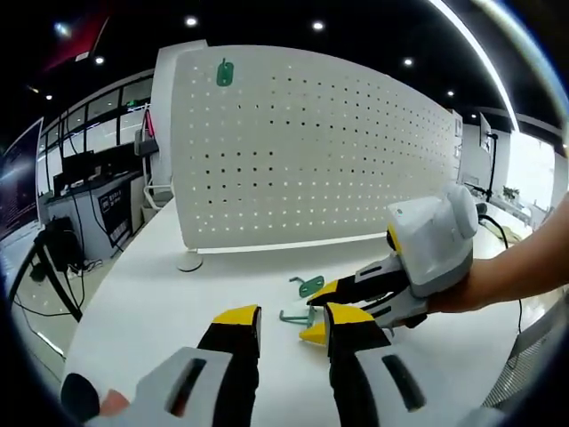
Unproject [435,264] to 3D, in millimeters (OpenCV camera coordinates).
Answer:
(100, 32, 97)

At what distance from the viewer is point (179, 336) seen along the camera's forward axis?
16.1cm

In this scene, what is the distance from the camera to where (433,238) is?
10.1cm

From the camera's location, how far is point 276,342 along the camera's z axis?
17.6 cm

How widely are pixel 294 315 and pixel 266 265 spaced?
11.4cm

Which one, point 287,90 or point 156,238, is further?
point 156,238

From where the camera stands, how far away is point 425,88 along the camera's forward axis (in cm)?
251.0

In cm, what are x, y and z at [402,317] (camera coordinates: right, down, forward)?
(9.0, 7.9, 11.5)

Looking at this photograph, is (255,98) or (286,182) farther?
(286,182)

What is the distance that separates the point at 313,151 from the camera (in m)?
0.303

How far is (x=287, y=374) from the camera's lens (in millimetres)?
139

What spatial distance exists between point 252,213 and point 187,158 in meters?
0.147

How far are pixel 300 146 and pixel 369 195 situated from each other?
0.179 m

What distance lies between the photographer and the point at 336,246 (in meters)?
0.373

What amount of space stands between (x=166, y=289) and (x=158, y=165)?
2412mm

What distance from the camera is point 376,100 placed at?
286 millimetres

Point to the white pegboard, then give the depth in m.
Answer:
[311,151], 0.303 m

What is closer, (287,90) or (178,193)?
(287,90)
